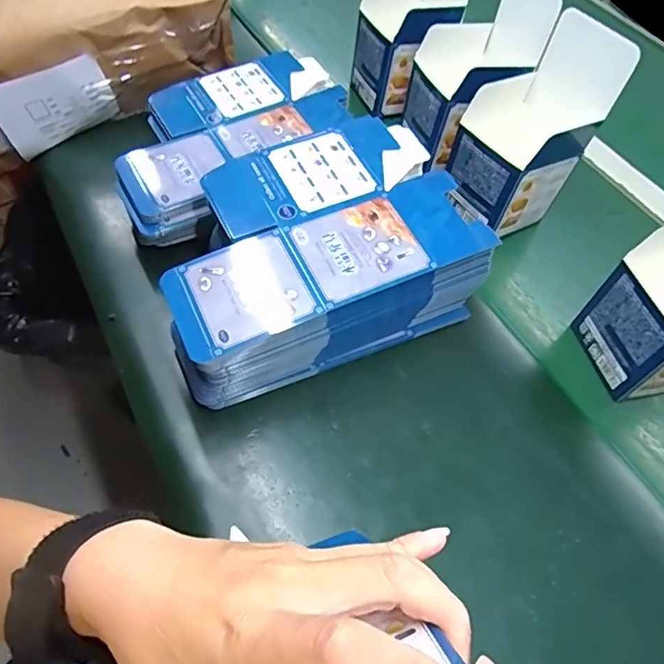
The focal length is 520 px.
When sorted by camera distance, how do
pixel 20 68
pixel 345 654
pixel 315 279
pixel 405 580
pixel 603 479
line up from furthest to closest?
pixel 20 68
pixel 603 479
pixel 315 279
pixel 405 580
pixel 345 654

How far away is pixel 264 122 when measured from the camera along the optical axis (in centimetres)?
49.7

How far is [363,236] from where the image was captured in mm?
386

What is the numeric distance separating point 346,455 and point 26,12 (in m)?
0.49

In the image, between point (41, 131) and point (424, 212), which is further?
point (41, 131)

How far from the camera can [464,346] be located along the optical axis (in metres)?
0.46

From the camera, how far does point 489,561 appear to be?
1.226 ft

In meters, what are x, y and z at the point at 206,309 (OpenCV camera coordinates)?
(-0.086, -0.016, 0.355)

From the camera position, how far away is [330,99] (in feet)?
1.70

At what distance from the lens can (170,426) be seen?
0.40m

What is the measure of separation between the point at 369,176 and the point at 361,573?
0.31 meters

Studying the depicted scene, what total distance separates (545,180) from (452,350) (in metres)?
0.18

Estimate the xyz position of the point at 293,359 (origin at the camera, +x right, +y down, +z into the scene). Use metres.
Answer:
(-0.030, 0.021, 0.400)

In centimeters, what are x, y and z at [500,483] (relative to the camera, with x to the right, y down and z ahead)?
(12.7, 11.4, 40.3)

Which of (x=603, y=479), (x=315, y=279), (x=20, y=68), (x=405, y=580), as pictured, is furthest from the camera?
(x=20, y=68)

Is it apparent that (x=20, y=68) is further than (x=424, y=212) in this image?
Yes

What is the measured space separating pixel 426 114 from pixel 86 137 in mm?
364

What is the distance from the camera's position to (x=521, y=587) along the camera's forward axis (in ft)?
1.20

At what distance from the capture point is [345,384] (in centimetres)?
43.4

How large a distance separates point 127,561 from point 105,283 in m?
0.32

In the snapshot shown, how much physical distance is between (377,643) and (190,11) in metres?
0.56

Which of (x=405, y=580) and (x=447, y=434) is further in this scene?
(x=447, y=434)

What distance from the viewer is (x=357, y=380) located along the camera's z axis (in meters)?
0.44
